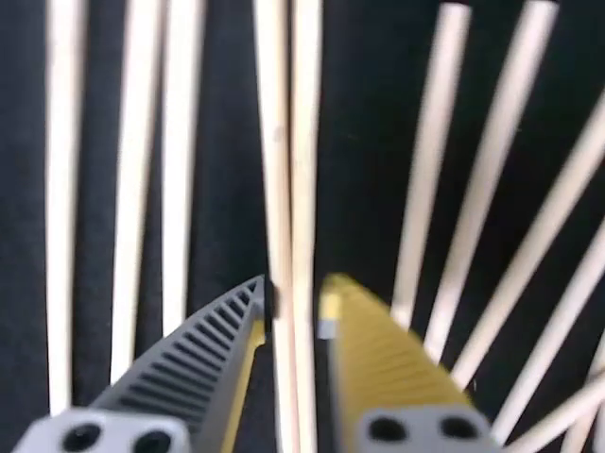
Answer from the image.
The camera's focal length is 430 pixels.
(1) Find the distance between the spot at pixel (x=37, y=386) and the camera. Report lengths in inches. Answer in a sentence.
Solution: Relative to the camera, the spot at pixel (x=37, y=386) sits at a depth of 6.4 in.
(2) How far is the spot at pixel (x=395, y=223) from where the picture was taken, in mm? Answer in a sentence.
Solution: The distance between the lens and the spot at pixel (x=395, y=223) is 133 mm.
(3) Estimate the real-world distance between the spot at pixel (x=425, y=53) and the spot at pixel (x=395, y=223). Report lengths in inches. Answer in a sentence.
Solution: The segment joining the spot at pixel (x=425, y=53) and the spot at pixel (x=395, y=223) has a length of 1.9 in.
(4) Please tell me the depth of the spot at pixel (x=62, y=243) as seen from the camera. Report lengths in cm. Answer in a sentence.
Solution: Measured from the camera, the spot at pixel (x=62, y=243) is 13.8 cm away.
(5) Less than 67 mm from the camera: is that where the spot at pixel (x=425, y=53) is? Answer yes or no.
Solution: No.
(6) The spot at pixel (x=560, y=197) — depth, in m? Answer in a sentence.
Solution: The distance from the camera to the spot at pixel (x=560, y=197) is 0.127 m.
